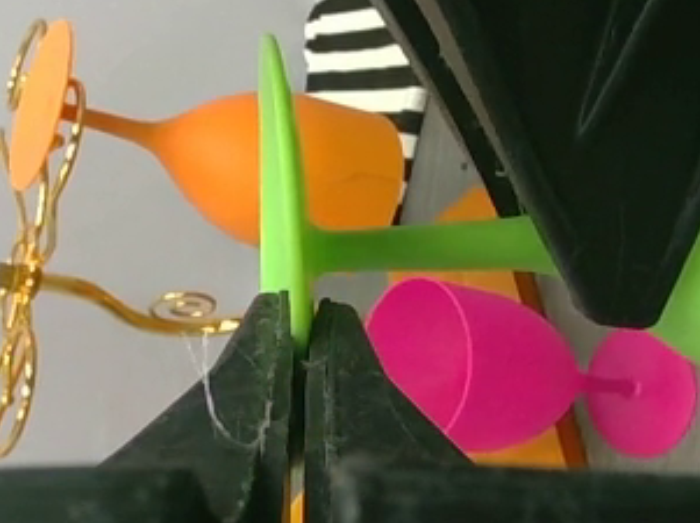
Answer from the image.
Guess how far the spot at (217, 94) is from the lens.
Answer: Roughly 85.2 centimeters from the viewpoint.
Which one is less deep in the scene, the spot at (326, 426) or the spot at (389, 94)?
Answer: I'd say the spot at (326, 426).
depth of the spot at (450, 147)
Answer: Looks like 69.3 centimeters.
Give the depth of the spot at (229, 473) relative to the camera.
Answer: 7.8 centimeters, roughly.
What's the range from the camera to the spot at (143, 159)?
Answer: It's roughly 81.2 centimeters from the lens.
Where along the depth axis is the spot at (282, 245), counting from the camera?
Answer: 13.8 centimeters or so.
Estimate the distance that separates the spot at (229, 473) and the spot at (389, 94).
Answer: It's about 69.6 centimeters.
